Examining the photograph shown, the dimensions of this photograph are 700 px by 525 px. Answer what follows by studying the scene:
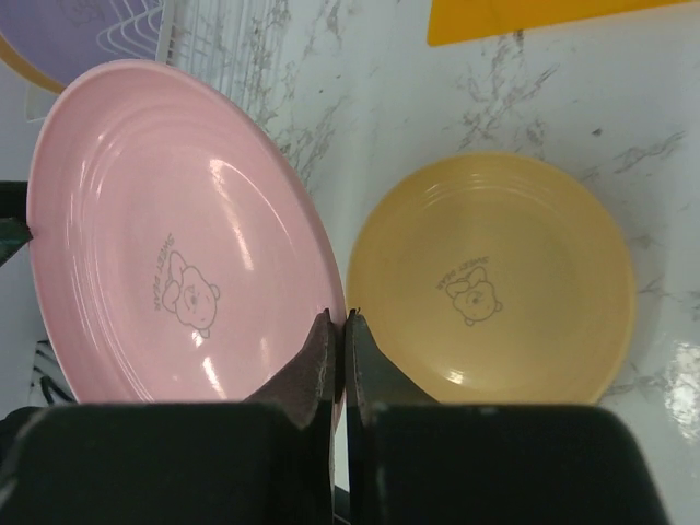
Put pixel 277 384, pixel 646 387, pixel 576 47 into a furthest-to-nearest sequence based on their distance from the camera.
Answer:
pixel 576 47 → pixel 646 387 → pixel 277 384

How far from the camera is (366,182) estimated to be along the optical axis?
380 mm

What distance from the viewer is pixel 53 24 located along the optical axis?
0.468 meters

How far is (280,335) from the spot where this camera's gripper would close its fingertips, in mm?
36

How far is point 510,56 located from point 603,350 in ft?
0.713

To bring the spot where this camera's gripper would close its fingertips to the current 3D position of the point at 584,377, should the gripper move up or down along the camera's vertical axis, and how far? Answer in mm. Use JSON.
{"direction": "down", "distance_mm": 48}

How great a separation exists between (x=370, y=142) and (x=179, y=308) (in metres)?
0.240

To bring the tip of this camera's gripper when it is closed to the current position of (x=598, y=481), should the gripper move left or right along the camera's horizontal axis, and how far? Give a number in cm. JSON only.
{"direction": "right", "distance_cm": 2.0}

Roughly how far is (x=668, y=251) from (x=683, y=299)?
0.029 metres

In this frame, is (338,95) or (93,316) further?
(338,95)

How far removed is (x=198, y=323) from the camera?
200 mm

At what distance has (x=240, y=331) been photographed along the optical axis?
7.33 inches

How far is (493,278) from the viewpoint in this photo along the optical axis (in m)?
0.305

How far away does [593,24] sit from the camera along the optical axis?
0.285 meters

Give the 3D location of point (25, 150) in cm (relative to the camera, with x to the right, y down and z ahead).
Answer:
(-52.7, -18.5, 69.2)

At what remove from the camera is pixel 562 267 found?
281 mm

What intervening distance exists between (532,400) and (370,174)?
0.723ft

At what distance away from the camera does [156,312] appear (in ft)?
0.702

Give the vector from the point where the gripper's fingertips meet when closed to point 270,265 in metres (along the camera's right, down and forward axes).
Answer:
(-0.028, -0.020, 0.020)

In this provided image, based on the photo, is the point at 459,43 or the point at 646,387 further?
the point at 459,43

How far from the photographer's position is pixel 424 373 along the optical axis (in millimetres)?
328

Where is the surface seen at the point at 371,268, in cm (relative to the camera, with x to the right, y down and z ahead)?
(1.9, 0.4, 34.8)

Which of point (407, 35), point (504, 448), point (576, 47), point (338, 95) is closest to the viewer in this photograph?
point (504, 448)

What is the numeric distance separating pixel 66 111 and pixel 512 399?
0.991 ft

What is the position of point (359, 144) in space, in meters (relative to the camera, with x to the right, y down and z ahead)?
(0.010, -0.107, 0.388)

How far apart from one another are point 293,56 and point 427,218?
9.51 inches
